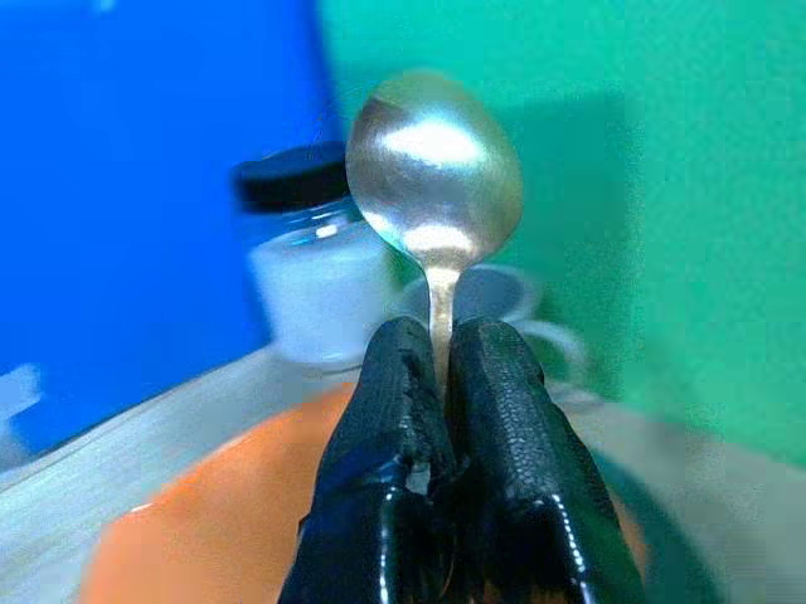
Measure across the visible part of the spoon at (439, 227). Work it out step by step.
Actual size ≈ 3.2 cm
Opposite edges: (394, 247), (522, 191)
Apparent size = √((522 - 394)² + (247 - 191)²) = 140 px
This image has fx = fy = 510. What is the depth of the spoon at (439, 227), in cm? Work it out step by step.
Distance from the camera = focal length × actual size / apparent size = 510 × 3.2 / 140 = 11.7 cm
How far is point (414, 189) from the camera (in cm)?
11.4
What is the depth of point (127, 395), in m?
0.402
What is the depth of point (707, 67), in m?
0.204
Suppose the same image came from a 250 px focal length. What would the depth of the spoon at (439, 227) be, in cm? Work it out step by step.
Distance from the camera = focal length × actual size / apparent size = 250 × 3.2 / 140 = 5.7 cm
